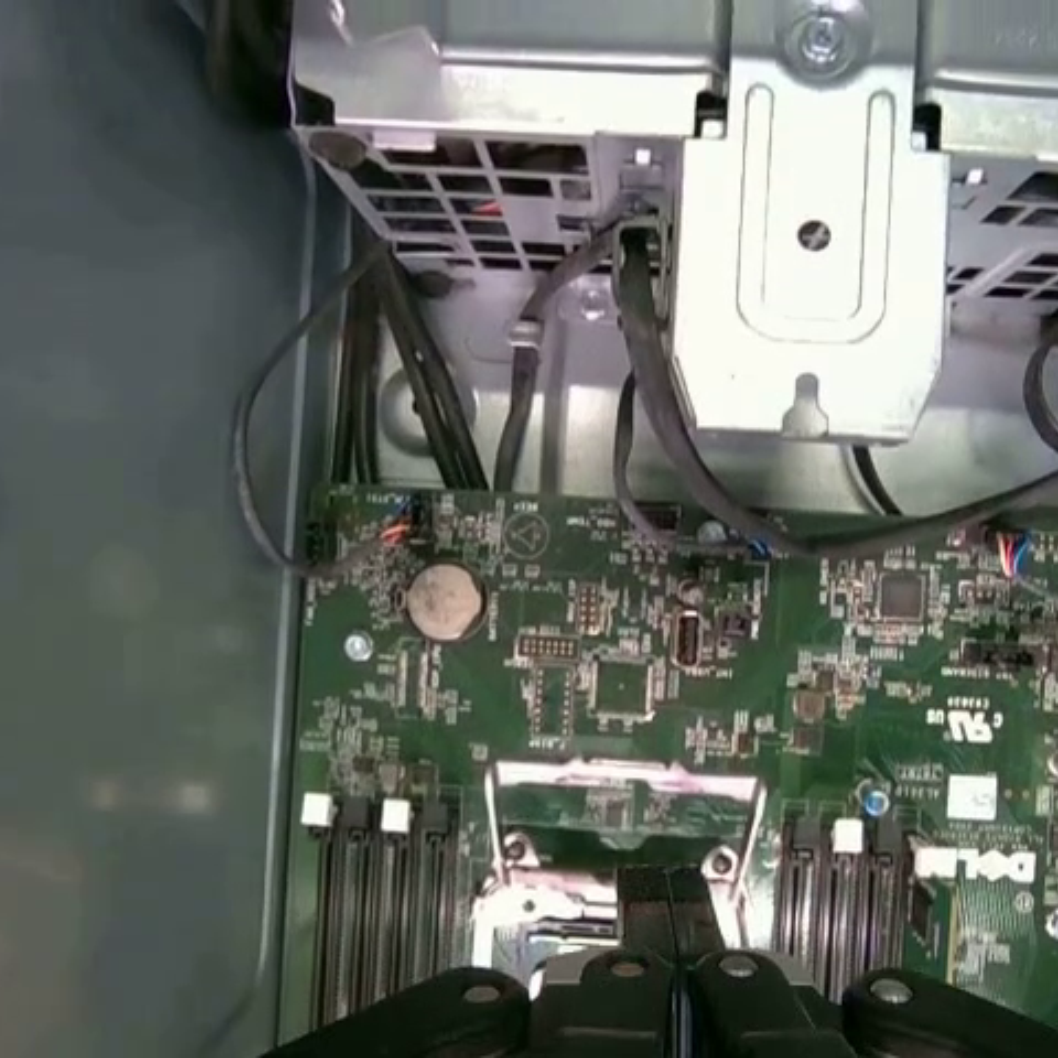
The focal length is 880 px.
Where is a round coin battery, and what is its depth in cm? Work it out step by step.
Position in the image: (444, 598)
Endpoints: (406, 601), (483, 601)
Apparent size = 483 - 406 = 77 px
True size ≈ 2.1 cm
Distance = focal length × true size / apparent size = 880 × 2.1 / 77 = 24.0 cm
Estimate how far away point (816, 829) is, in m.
0.218
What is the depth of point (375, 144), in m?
0.165
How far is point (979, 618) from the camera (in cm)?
23.6
